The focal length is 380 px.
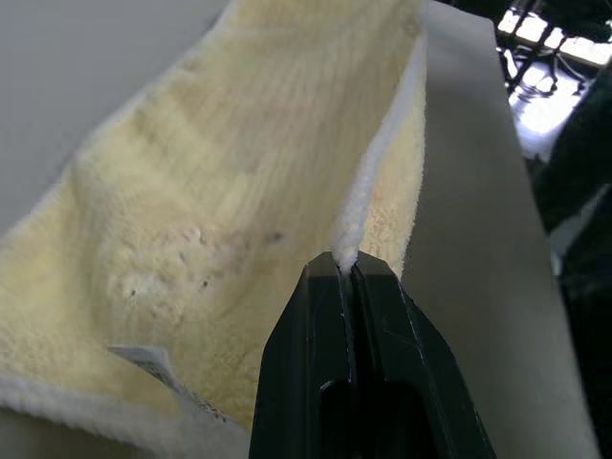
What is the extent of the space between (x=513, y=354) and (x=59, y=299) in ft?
0.72

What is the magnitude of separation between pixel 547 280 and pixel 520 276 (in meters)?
0.02

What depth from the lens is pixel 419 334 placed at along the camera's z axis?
0.07m

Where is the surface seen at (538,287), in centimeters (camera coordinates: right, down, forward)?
(14.9, 3.6, 23.8)

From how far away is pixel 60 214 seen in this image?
0.17m

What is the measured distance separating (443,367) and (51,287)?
155 millimetres

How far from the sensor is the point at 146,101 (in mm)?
237

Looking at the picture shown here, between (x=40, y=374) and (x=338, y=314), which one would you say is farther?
(x=40, y=374)

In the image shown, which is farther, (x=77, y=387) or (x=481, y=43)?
(x=481, y=43)

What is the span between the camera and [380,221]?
113 millimetres

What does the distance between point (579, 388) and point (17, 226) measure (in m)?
0.29

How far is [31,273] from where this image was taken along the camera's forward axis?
15.3 cm

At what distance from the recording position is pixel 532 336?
0.689 feet

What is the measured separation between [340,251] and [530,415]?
161 millimetres

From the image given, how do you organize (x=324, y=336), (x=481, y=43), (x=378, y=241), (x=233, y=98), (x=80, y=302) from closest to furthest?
(x=324, y=336), (x=378, y=241), (x=80, y=302), (x=233, y=98), (x=481, y=43)

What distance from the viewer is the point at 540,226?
28.5 cm

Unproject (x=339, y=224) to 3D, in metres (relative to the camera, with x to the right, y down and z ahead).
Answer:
(0.008, -0.002, 0.093)

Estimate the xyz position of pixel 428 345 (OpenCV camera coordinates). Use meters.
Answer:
(0.021, 0.020, 0.064)

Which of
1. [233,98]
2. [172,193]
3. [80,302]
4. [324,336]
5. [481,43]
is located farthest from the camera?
[481,43]

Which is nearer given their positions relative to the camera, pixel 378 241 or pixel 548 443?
pixel 378 241

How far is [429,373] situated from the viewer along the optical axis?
0.196 feet

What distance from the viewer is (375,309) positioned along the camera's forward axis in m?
0.07

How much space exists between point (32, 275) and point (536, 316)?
10.26 inches
